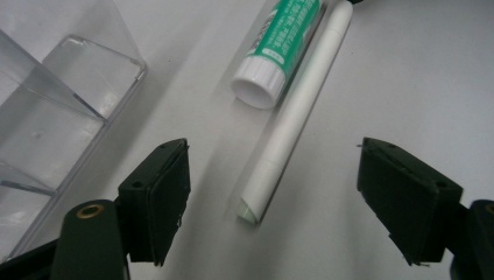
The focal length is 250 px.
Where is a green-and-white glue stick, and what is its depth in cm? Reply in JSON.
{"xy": [282, 43], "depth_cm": 12.8}
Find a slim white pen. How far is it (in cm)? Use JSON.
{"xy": [297, 117], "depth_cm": 13.2}
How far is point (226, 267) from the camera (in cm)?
11.2
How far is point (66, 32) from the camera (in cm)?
15.7
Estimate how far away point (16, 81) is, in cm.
14.3
